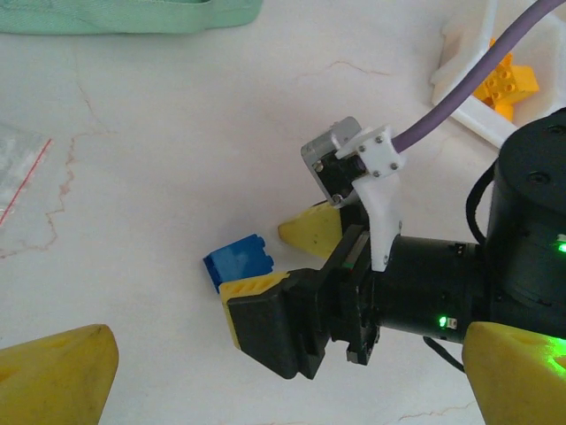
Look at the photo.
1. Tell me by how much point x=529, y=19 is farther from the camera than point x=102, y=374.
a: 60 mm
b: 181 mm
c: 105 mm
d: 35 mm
a: 60 mm
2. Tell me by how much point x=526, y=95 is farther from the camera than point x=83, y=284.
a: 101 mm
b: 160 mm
b: 160 mm
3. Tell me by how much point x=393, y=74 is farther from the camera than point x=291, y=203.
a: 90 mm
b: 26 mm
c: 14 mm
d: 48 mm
a: 90 mm
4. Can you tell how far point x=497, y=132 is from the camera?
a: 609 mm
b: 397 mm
b: 397 mm
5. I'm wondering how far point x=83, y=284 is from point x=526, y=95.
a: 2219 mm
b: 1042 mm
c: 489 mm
c: 489 mm
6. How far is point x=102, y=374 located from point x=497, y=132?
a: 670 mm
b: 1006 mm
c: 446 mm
c: 446 mm
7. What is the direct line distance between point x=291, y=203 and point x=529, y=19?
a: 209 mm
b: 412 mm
a: 209 mm
